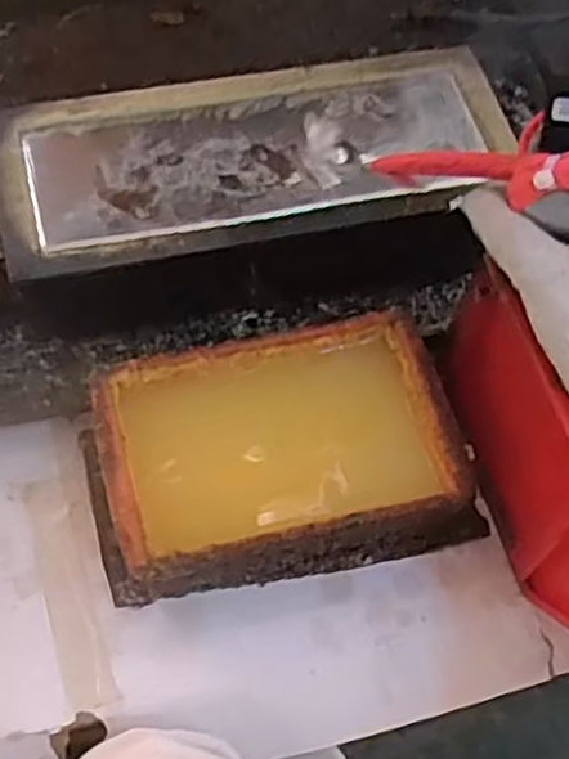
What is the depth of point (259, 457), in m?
0.486
